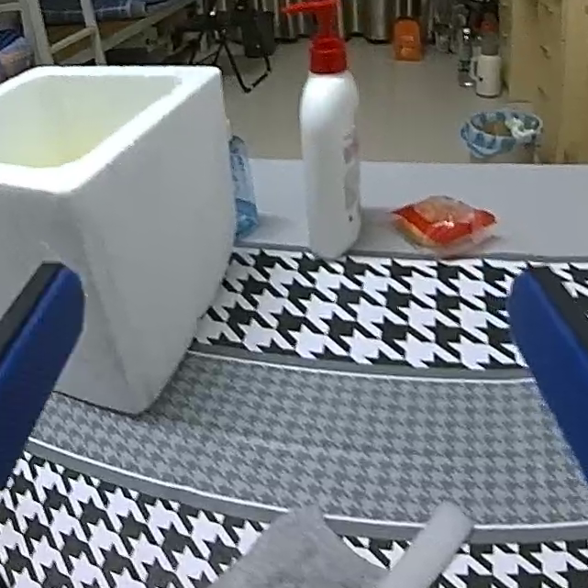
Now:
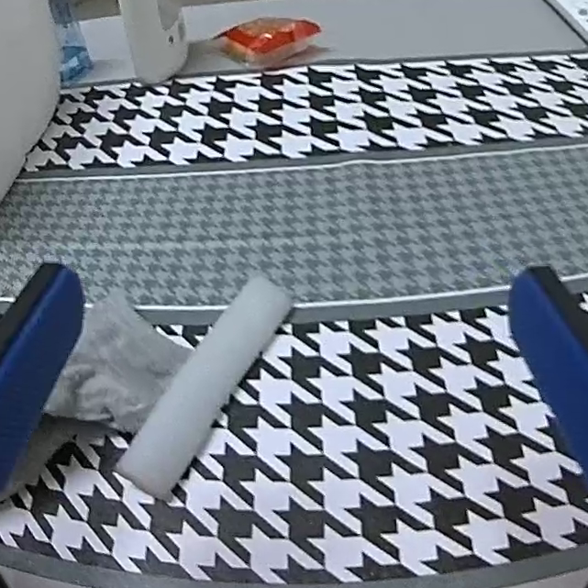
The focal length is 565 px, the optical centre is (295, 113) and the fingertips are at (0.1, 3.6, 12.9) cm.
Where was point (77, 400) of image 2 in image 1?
out of view
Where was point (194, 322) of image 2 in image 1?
[379, 536]
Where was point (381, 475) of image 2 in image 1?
out of view
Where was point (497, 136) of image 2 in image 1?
out of view
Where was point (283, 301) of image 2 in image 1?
[465, 525]
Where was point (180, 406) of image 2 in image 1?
out of view
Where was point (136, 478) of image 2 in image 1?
out of view
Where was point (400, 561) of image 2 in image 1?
out of view
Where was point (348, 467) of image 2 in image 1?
out of view
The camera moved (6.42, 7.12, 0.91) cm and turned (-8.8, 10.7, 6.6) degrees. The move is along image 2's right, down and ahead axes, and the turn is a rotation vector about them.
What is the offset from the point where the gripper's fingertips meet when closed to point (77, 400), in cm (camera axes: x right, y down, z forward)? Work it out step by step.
In image 1: out of view, so can't triangulate
Estimated depth ≈ 18.2 cm
Right of the camera ≈ -8.2 cm
Down from the camera ≈ 10.8 cm
From the fingertips = (right, down, depth) - fingertips = (-8.2, 10.8, 18.2) - (0.1, 3.6, 12.9) = (-8.3, 7.2, 5.3) cm
If I closed now, would that point be between the fingertips? no
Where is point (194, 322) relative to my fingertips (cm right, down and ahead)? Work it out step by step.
In image 1: (379, 536)
Lens distortion: too large to triangulate
Estimated depth ≈ 23.8 cm
Right of the camera ≈ -4.5 cm
Down from the camera ≈ 9.4 cm
From the fingertips = (right, down, depth) - fingertips = (-4.5, 9.4, 23.8) - (0.1, 3.6, 12.9) = (-4.6, 5.8, 10.9) cm
If I closed now, would that point be between the fingertips? no
